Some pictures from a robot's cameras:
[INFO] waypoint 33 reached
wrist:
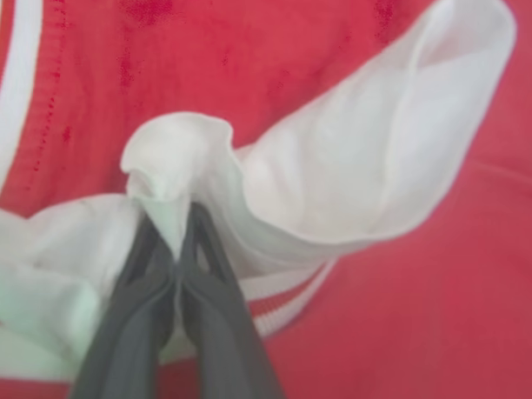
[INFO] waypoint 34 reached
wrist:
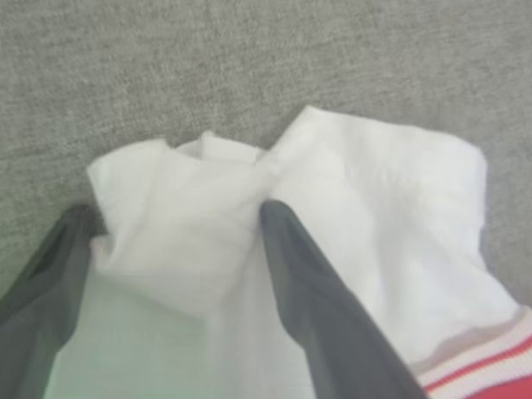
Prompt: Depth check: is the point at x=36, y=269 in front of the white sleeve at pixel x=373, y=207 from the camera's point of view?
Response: yes

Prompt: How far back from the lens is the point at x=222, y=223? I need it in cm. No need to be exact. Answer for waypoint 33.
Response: 10 centimeters

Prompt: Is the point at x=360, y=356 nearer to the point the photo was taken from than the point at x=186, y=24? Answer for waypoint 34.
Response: yes

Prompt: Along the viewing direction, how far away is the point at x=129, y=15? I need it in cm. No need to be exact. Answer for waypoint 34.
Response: 9 centimeters

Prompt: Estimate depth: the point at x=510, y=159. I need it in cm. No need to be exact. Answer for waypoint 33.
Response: 18 centimeters

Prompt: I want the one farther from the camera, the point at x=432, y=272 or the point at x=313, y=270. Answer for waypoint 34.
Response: the point at x=432, y=272

